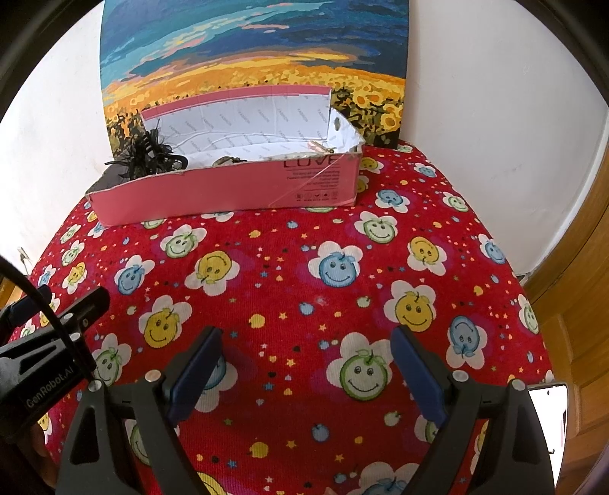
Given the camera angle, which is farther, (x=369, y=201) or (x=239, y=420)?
(x=369, y=201)

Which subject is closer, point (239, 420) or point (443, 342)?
point (239, 420)

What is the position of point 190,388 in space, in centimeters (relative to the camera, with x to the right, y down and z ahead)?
(-4.2, 4.6, 7.0)

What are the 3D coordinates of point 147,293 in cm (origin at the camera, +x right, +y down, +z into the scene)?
(-11.4, 2.1, 14.1)

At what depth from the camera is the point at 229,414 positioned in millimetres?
95

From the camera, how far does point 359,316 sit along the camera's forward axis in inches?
5.32

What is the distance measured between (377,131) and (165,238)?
314 mm

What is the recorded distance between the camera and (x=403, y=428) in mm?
89

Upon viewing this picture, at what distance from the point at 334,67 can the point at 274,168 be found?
8.43 inches

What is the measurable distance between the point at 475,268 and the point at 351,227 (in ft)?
0.371

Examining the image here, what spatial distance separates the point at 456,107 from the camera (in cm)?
28.6

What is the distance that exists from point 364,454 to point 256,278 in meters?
0.124

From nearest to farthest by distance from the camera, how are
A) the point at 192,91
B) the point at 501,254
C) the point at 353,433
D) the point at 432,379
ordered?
1. the point at 432,379
2. the point at 353,433
3. the point at 501,254
4. the point at 192,91

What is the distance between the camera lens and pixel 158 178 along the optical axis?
154 mm

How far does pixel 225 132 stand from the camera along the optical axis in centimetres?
28.1

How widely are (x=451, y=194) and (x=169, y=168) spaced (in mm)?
323

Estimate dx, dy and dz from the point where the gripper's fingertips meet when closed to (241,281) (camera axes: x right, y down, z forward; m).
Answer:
(-0.043, -0.025, 0.021)

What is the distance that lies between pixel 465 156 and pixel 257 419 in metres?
0.524

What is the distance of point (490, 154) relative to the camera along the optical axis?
310 mm

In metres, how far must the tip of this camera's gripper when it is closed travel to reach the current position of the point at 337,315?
0.020

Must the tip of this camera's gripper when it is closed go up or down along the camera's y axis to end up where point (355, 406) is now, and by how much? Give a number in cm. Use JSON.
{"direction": "down", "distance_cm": 3.5}

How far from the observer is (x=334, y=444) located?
0.087m

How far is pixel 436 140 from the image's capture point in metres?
0.341

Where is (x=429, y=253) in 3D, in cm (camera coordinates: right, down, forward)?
(9.9, -0.8, 16.7)

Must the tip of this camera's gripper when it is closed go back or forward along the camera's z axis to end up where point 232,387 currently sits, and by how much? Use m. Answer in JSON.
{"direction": "back", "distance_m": 0.024}

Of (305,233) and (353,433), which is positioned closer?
(353,433)

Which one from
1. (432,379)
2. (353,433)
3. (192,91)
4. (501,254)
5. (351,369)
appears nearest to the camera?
(432,379)
